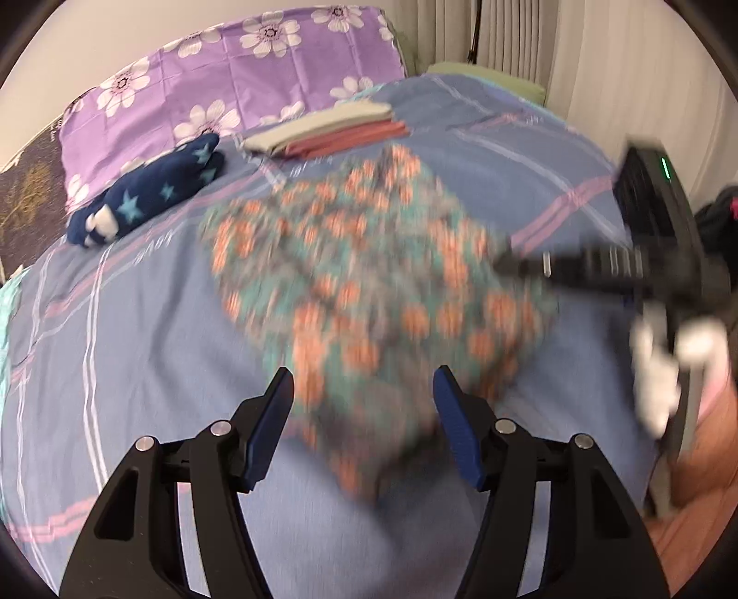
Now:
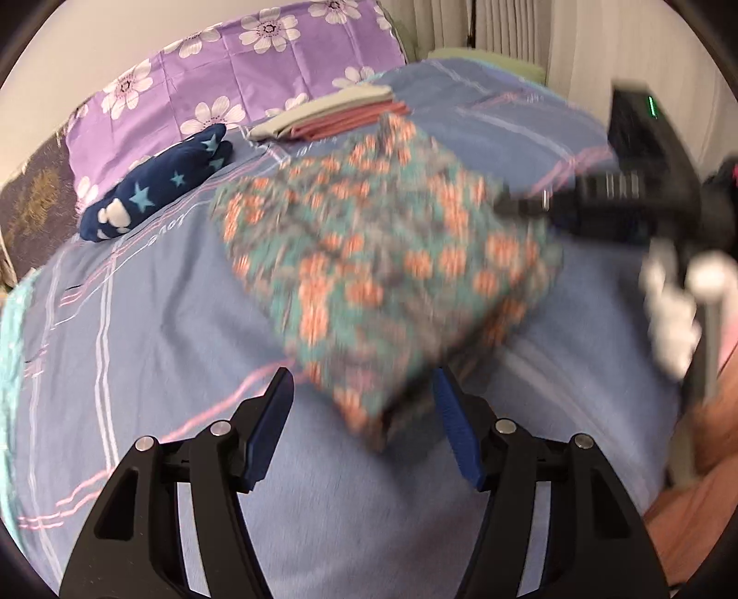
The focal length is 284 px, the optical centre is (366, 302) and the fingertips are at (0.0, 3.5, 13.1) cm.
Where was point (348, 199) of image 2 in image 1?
[344, 238]
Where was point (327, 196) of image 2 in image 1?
[322, 230]
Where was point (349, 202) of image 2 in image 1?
[345, 243]
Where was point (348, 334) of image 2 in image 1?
[343, 401]
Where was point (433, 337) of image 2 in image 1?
[428, 406]
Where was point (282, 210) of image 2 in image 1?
[274, 243]
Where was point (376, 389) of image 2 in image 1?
[371, 459]
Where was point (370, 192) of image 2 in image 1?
[367, 230]
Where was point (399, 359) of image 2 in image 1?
[395, 429]
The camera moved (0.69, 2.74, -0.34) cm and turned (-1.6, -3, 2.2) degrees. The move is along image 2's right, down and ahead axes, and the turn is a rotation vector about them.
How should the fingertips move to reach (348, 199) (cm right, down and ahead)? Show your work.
Same point in image 1: (344, 238)
Lens distortion: too large to triangulate
Estimated depth ≈ 23.8 cm
Right of the camera ≈ -1.6 cm
Down from the camera ≈ -9.1 cm
From the fingertips = (right, down, depth) − fingertips = (-1.6, -9.1, 23.8) − (0.0, 3.5, 13.1) = (-1.6, -12.6, 10.7) cm
Would closing now pinch that exact spot? no
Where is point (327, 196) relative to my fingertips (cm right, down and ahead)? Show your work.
Same point in image 1: (322, 230)
Lens distortion: too large to triangulate
Estimated depth ≈ 25.0 cm
Right of the camera ≈ -3.6 cm
Down from the camera ≈ -9.9 cm
From the fingertips = (right, down, depth) − fingertips = (-3.6, -9.9, 25.0) − (0.0, 3.5, 13.1) = (-3.6, -13.4, 11.9) cm
Would closing now pinch that exact spot? no
